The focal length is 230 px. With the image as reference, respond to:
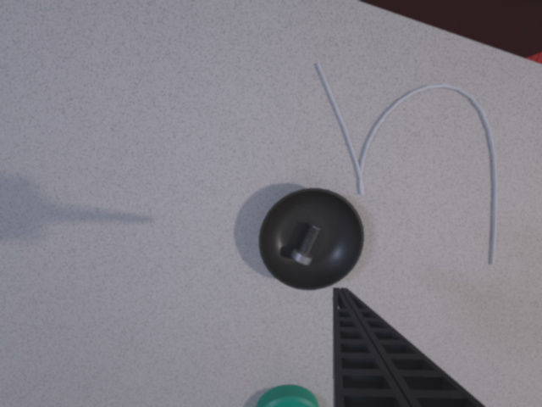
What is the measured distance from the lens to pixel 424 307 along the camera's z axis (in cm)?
30.5

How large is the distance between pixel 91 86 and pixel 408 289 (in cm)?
43.1

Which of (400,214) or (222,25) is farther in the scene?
(400,214)

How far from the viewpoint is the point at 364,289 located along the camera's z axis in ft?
0.97

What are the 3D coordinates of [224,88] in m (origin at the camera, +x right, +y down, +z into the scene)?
(-0.049, -0.121, 0.247)

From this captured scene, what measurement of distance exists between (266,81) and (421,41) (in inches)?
6.73

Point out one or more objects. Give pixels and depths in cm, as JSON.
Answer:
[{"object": "bolt", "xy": [305, 248], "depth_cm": 26.1}, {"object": "bowl", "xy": [328, 247], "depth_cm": 27.9}]

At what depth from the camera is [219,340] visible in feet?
0.97

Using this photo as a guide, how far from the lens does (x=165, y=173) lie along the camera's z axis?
0.847 ft

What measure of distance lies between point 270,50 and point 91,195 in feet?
0.81

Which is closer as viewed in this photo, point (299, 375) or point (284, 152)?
point (284, 152)

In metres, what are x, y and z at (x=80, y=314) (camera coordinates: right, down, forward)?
(-0.228, 0.132, 0.280)

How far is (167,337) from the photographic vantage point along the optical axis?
0.957 feet

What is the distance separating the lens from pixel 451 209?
0.28 metres

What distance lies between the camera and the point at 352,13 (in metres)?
0.24

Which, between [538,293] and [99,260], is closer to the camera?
[99,260]

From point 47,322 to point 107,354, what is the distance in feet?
0.26

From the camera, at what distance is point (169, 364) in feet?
0.98
